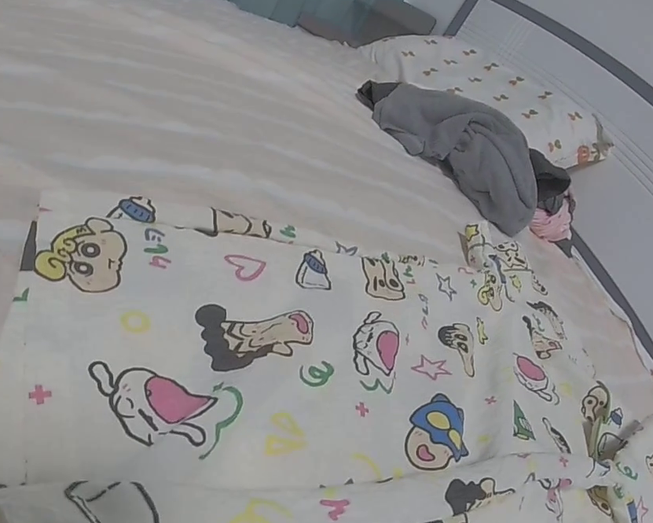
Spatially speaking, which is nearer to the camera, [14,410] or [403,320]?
[14,410]

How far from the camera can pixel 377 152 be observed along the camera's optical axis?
0.56 m

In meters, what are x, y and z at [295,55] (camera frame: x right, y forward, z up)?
(-0.039, 0.842, 0.419)

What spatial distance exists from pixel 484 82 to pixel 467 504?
4.074 feet

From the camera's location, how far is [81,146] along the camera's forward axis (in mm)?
239

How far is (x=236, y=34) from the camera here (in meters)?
0.76

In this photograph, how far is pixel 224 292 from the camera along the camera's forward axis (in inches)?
7.88

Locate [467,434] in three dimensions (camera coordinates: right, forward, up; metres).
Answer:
(0.087, 0.229, -0.093)

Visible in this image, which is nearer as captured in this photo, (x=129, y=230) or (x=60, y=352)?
(x=60, y=352)

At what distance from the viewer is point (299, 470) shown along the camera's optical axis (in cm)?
14.3

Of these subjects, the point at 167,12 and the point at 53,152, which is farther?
the point at 167,12

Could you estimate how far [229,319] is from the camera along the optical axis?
18.9cm

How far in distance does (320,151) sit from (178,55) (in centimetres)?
22.4

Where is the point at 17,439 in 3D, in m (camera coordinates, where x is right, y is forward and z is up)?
(-0.093, 0.092, -0.051)

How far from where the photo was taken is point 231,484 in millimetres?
120

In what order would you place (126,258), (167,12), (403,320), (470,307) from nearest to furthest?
(126,258) < (403,320) < (470,307) < (167,12)

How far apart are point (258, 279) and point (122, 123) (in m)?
0.17

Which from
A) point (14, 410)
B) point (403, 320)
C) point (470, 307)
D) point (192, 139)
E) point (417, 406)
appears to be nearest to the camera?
point (14, 410)

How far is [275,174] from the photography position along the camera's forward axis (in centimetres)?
33.5

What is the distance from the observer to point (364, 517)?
0.13 metres

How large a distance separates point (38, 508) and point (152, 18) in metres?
0.70

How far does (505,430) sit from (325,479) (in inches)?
6.29

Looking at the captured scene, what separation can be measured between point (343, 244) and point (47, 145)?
206mm
